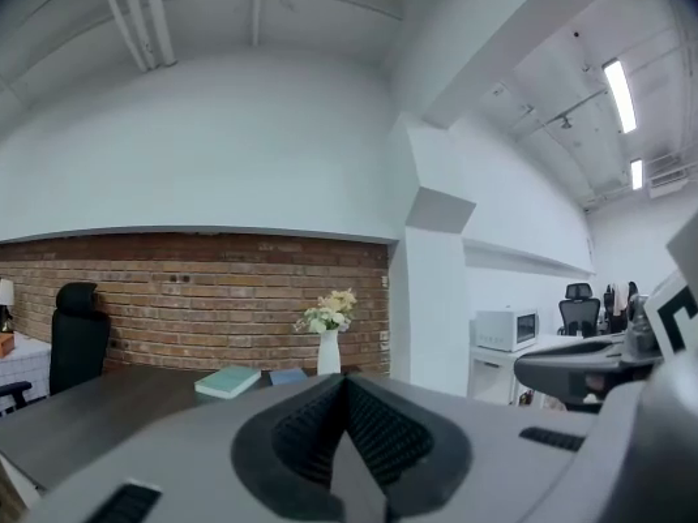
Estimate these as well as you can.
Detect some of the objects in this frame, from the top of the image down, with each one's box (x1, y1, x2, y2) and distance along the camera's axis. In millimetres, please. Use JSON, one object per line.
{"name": "white microwave", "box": [472, 309, 539, 352], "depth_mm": 877}
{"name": "white flower vase", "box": [317, 329, 341, 376], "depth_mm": 717}
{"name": "teal book", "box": [194, 366, 261, 399], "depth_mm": 611}
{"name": "blue book", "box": [269, 368, 307, 386], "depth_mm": 786}

